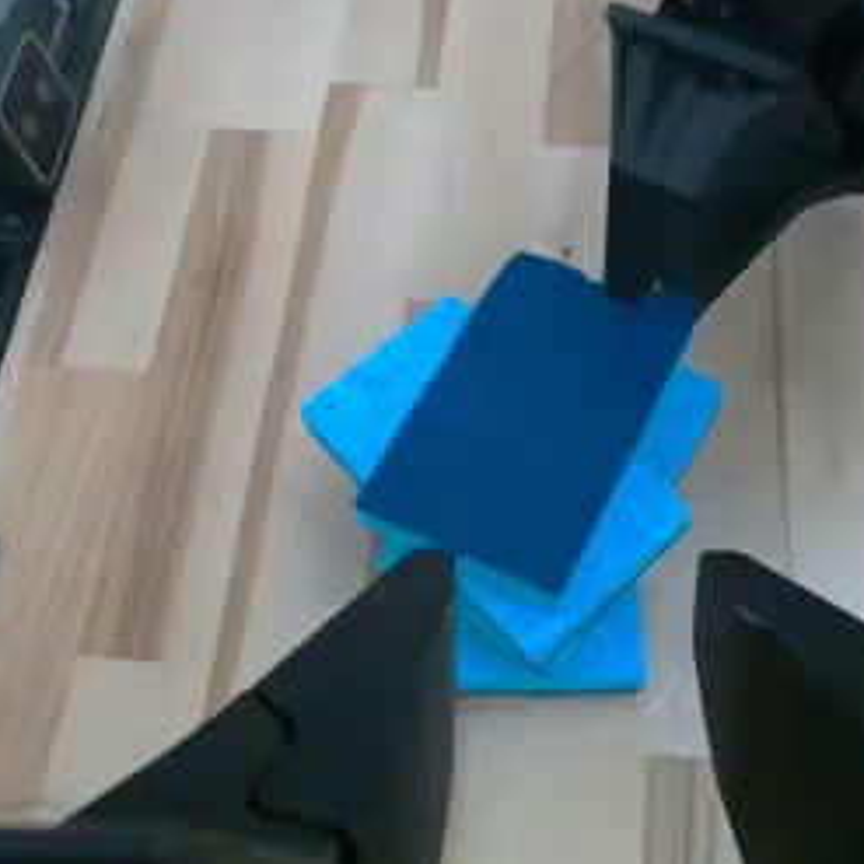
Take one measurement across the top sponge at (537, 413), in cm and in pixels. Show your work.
Real size ≈ 6.1 cm
Opposite edges: (443, 367), (628, 459)
Apparent size = √((628 - 443)² + (459 - 367)²) = 207 px
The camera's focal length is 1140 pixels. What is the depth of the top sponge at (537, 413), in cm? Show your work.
Distance from the camera = focal length × real size / apparent size = 1140 × 6.1 / 207 = 33.6 cm
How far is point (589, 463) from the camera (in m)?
0.323
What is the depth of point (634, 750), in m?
0.342
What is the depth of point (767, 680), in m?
0.085
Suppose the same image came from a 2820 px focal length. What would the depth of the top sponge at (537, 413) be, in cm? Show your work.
Distance from the camera = focal length × real size / apparent size = 2820 × 6.1 / 207 = 83.1 cm
